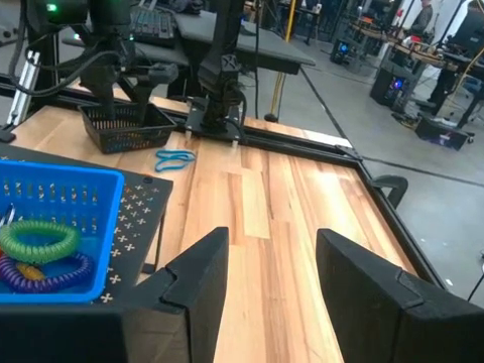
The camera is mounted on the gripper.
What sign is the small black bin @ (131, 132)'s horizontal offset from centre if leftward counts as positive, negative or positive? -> positive
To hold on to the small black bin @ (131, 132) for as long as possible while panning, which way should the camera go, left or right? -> left
